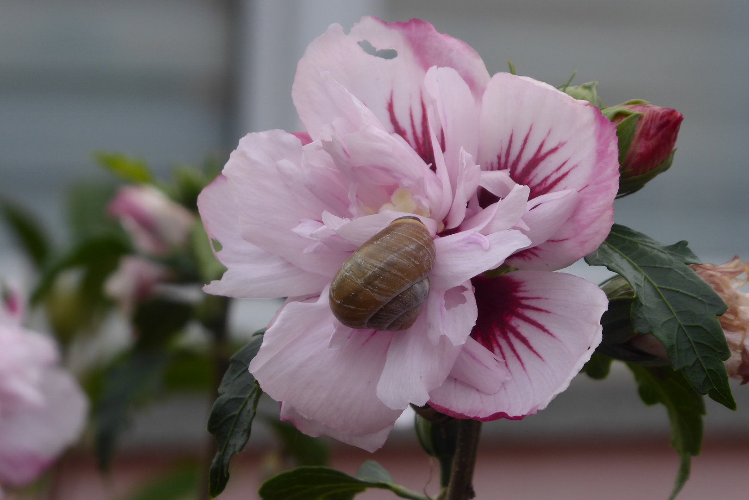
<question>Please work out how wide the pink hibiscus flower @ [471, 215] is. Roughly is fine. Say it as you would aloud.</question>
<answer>eight centimetres</answer>
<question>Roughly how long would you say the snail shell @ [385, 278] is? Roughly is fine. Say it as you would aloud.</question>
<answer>two centimetres</answer>
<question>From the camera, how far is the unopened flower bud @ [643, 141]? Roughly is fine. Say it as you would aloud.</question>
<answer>nineteen centimetres</answer>
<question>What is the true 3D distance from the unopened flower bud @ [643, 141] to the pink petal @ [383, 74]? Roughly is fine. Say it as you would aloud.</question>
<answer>six centimetres</answer>
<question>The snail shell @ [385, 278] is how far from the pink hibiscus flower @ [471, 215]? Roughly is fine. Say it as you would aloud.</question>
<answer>three centimetres</answer>
